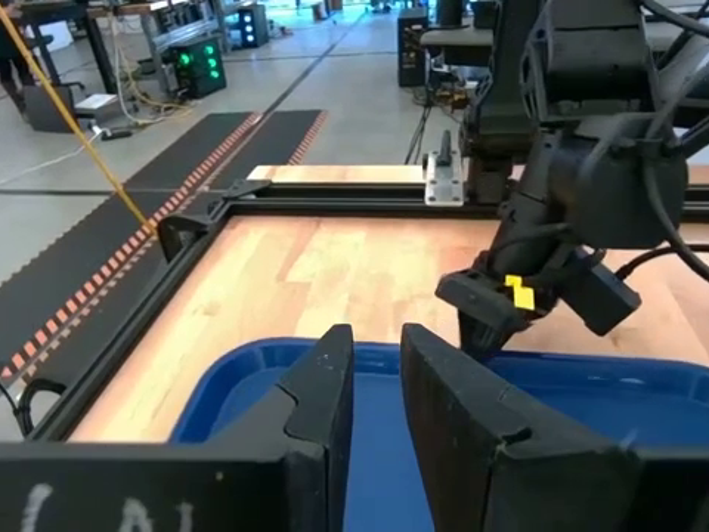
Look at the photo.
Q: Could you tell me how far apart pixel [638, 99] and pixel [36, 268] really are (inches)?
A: Estimated: 98.3 in.
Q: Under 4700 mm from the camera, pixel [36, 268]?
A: yes
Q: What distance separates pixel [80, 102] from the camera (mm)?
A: It's roughly 3926 mm from the lens.
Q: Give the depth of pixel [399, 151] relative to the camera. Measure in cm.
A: That's 300.5 cm.
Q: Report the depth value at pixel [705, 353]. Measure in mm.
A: It's 431 mm away.
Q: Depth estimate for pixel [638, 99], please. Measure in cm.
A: Pixel [638, 99] sits about 33.4 cm away.
